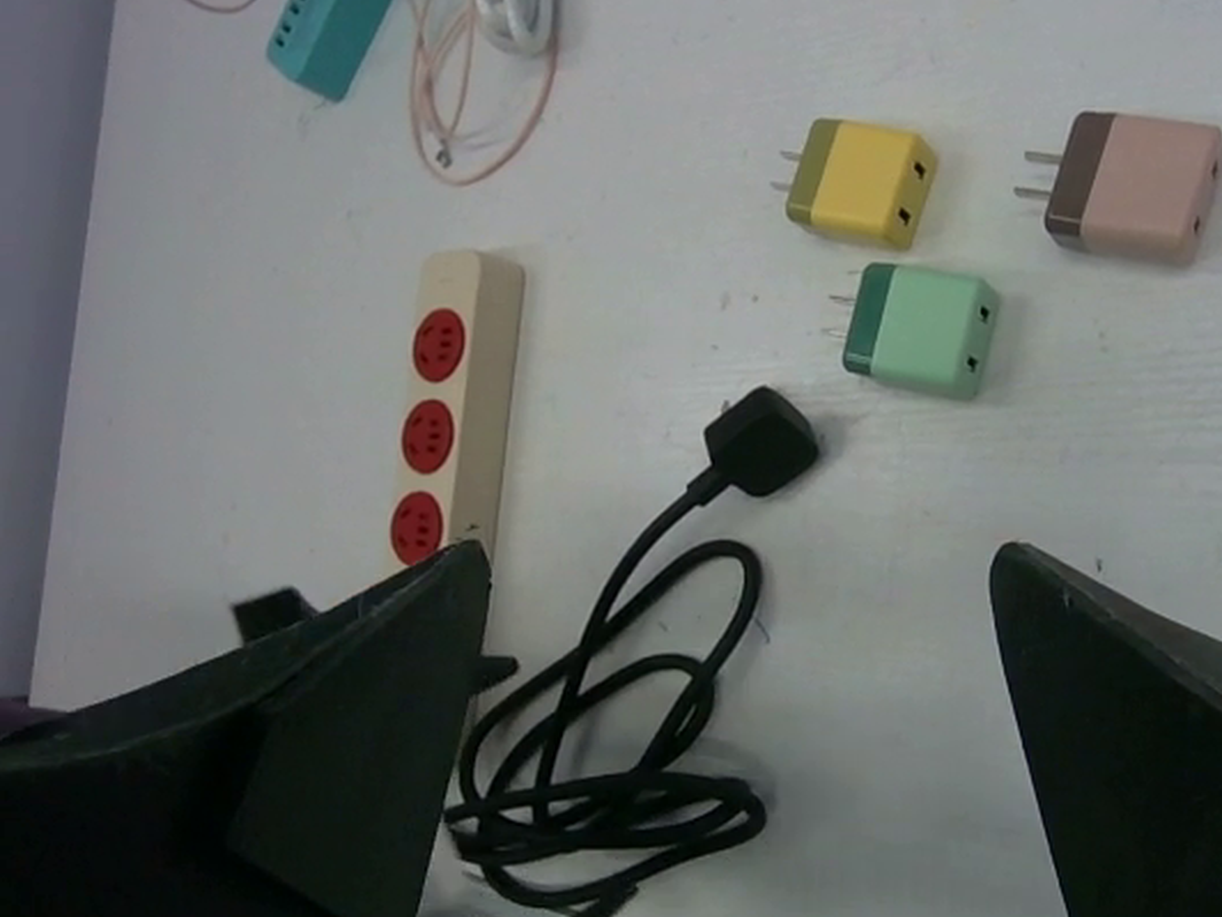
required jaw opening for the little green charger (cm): 4.9
